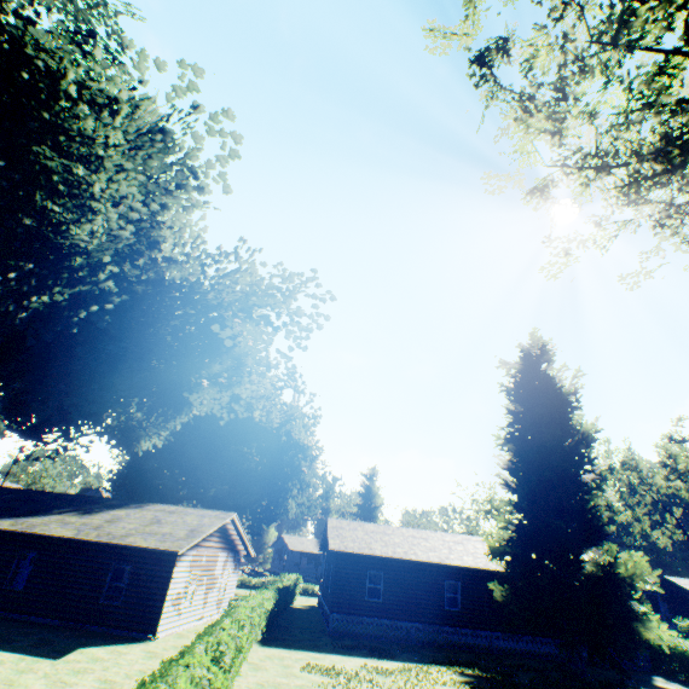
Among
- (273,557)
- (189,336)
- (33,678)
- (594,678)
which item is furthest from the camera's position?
(273,557)

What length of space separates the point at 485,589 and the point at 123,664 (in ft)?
67.9

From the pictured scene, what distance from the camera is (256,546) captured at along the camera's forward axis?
7572 cm

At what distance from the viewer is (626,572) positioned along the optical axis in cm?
1972

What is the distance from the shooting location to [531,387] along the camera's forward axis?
1043 inches

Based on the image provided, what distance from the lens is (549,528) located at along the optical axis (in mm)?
22622

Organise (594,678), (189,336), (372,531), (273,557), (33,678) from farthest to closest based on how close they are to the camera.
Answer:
(273,557), (372,531), (594,678), (189,336), (33,678)

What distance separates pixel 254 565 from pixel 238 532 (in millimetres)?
55221

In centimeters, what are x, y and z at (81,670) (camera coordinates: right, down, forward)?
(-853, 1058, 1241)

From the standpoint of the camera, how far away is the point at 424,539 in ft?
92.2

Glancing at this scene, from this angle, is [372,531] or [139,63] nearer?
[139,63]

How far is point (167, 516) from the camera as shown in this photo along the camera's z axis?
72.5 ft

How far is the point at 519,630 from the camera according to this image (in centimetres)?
2380

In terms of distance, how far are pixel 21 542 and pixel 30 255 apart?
1567 cm

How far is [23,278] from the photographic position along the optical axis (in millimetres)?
12506

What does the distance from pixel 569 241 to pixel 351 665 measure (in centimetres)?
1919

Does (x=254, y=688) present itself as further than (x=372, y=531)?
No

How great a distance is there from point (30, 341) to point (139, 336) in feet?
18.3

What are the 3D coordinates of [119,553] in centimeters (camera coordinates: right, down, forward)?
(-1097, 1016, 1869)

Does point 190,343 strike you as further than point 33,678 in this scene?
Yes

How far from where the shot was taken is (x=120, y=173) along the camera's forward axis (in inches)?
598

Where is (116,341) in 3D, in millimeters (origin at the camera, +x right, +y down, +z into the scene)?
(-10529, -124, 17879)

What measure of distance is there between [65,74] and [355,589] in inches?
1129
